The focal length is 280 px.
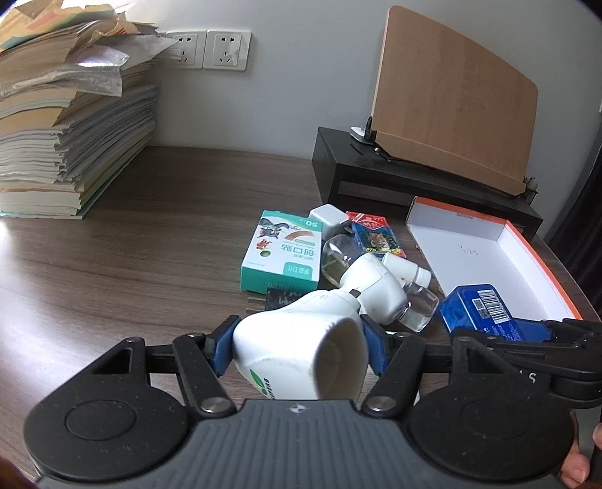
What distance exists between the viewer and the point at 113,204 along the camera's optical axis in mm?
328

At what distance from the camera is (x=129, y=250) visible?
0.889ft

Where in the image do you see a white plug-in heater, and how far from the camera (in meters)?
[301, 350], 0.092 meters

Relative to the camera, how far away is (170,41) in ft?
1.088

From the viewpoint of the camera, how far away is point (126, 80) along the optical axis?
0.336 m

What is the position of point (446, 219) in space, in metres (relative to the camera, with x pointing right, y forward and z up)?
(0.243, 0.416, 0.062)

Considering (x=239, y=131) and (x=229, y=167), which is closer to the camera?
(x=229, y=167)

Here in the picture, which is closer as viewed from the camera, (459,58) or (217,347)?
(217,347)

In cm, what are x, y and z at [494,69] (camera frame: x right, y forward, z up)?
(37.5, 34.9, 36.2)

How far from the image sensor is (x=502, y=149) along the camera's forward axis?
42.4cm

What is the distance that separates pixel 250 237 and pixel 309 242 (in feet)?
0.257

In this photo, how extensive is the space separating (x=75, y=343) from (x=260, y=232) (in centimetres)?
21.1

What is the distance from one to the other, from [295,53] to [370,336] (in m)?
0.520

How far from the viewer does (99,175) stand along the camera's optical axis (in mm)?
313

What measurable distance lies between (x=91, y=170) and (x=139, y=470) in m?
0.391

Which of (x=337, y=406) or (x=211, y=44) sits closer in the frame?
(x=337, y=406)

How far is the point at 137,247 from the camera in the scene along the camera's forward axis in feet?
0.909

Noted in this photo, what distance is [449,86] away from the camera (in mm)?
369
